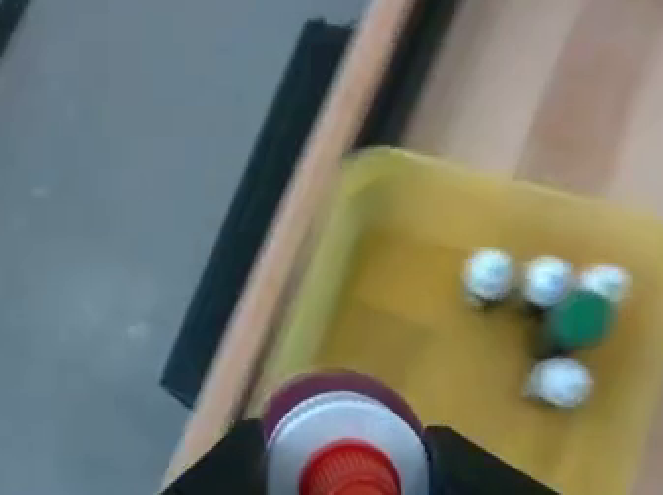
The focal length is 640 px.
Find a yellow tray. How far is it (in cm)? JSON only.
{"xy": [382, 321], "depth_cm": 29.6}
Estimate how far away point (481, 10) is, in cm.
31.6
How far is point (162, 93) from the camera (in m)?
1.327
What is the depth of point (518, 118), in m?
0.302
